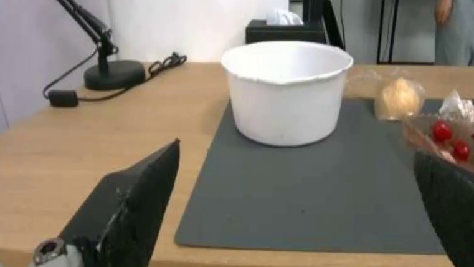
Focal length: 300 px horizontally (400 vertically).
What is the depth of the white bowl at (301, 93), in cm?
48.5
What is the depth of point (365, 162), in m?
0.455
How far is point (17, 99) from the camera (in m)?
0.965
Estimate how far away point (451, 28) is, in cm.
175.2
